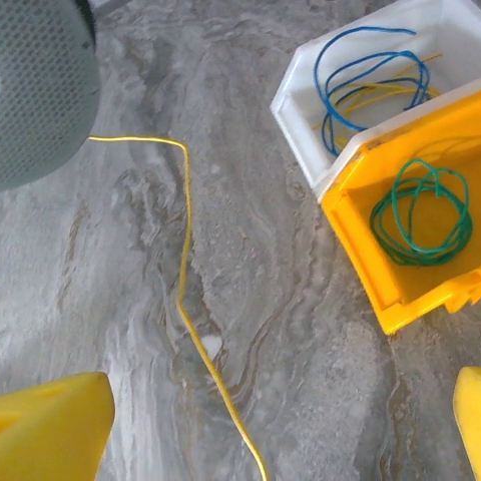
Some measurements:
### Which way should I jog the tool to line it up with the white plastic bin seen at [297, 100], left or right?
Hmm, right.

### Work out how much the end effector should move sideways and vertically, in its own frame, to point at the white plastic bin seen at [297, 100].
Shift 0.6 inches to the right and 1.4 inches up.

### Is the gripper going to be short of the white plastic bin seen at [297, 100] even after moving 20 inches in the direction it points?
no

